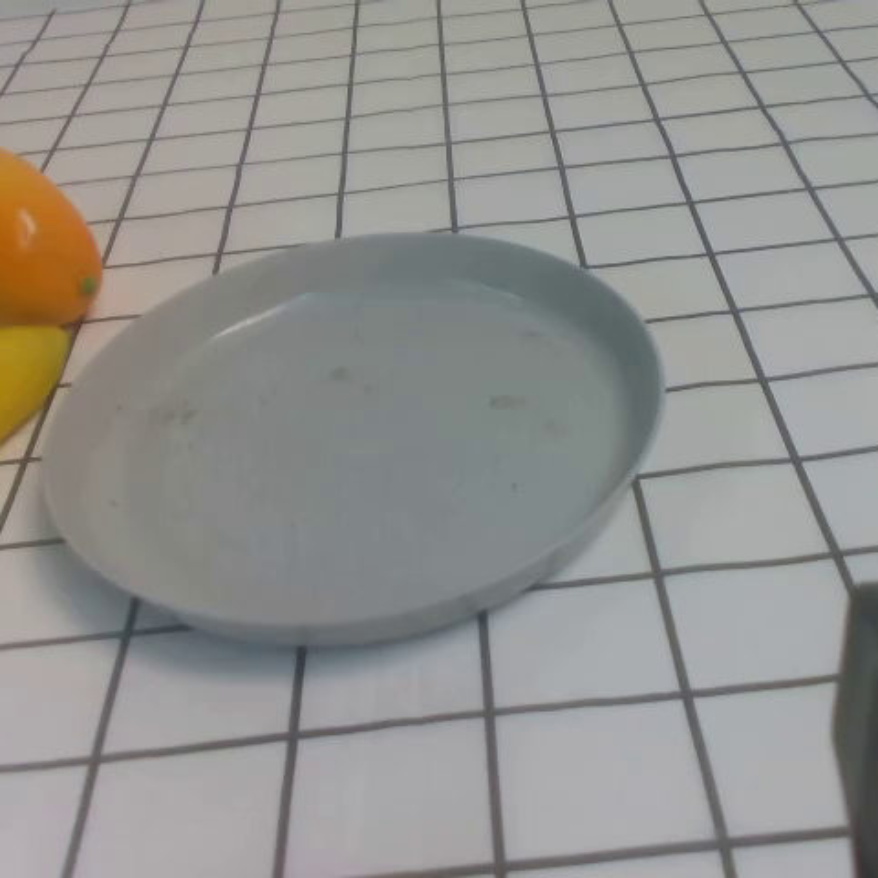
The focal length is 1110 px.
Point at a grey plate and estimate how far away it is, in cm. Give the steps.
Position in the image: (355, 430)
Edges: (43, 485), (662, 397)
Apparent size = sqrt((662 - 43)^2 + (485 - 397)^2) = 625 px
True size ≈ 19.0 cm
Distance from the camera = focal length * true size / apparent size = 1110 * 19.0 / 625 = 33.7 cm
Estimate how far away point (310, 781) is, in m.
0.269
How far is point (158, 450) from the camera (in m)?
0.359
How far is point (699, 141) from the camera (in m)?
0.489
